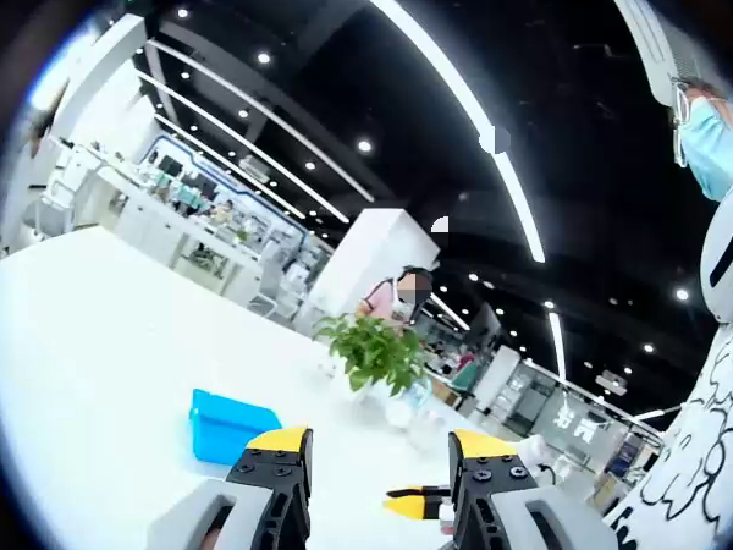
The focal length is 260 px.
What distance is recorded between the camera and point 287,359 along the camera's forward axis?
48.8cm

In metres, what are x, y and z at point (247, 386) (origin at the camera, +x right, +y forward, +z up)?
(-0.192, 0.348, -0.170)

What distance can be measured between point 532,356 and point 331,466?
308.6 cm

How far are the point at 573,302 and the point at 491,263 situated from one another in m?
0.862

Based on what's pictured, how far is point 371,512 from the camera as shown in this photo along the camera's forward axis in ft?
0.684

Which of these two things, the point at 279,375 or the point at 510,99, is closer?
the point at 279,375

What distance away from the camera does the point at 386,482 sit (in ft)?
0.901

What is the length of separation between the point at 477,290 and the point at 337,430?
2.575 metres

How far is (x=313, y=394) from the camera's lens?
1.374ft

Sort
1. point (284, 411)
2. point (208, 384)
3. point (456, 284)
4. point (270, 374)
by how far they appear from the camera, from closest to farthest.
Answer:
point (208, 384), point (284, 411), point (270, 374), point (456, 284)

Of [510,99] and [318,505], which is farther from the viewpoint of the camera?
[510,99]

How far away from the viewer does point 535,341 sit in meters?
2.468

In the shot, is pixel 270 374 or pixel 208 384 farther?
pixel 270 374

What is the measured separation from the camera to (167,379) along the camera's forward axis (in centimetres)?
24.4

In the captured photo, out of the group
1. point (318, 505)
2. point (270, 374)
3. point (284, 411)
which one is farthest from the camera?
point (270, 374)

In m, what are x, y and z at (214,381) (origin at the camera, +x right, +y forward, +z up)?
(-0.231, 0.313, -0.151)

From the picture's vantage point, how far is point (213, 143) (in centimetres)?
329.0

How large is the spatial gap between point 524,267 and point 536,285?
0.200 metres

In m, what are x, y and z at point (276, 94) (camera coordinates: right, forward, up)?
(-0.782, 1.717, 1.562)

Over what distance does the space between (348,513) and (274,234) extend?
3122mm

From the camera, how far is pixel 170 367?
0.889 feet

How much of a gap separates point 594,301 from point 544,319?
2.788ft

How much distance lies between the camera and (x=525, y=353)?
253.2 cm
